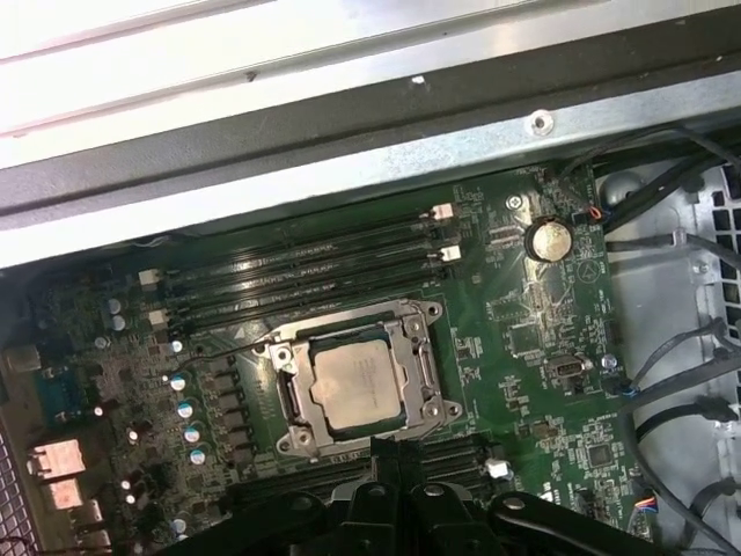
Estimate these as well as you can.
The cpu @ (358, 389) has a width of 0.044 metres.
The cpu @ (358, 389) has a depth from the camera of 0.242 metres.
